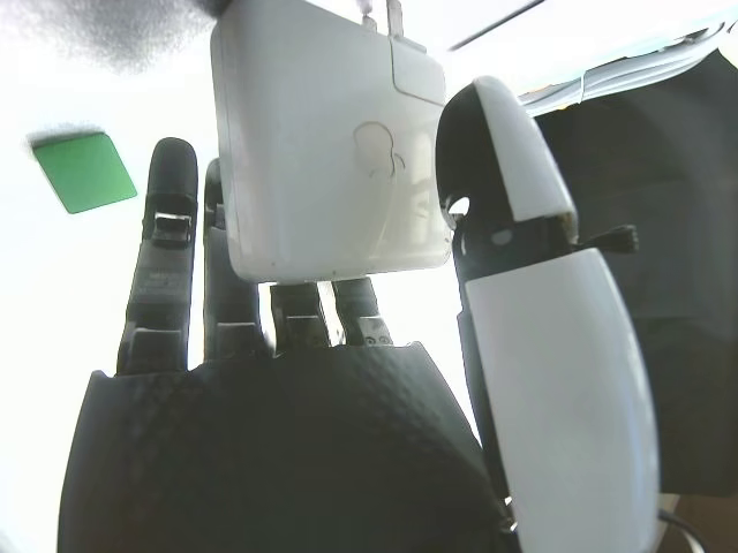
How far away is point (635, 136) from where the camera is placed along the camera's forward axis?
2.116 feet

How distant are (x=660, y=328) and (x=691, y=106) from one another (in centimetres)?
42.6

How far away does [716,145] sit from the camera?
0.587 metres

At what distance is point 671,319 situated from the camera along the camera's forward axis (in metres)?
0.722

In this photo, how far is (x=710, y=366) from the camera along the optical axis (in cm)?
71.3

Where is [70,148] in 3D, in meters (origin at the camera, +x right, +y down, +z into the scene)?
(-0.142, -0.066, 0.166)

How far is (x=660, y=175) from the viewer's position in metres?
0.646

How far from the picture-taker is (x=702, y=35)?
0.255 m

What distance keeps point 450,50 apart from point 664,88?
645 mm

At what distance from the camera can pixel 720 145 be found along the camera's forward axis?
23.01 inches

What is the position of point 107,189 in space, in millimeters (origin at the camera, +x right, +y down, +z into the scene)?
(-130, -48, 175)

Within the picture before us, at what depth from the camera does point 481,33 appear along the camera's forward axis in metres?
0.189

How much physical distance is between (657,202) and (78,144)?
0.841 meters

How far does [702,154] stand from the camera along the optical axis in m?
0.601

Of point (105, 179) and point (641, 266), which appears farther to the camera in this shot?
point (641, 266)

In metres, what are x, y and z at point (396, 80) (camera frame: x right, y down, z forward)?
(0.007, -0.061, 0.106)

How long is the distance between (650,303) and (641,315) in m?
0.031

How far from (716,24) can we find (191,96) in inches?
13.84

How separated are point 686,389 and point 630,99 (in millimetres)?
610
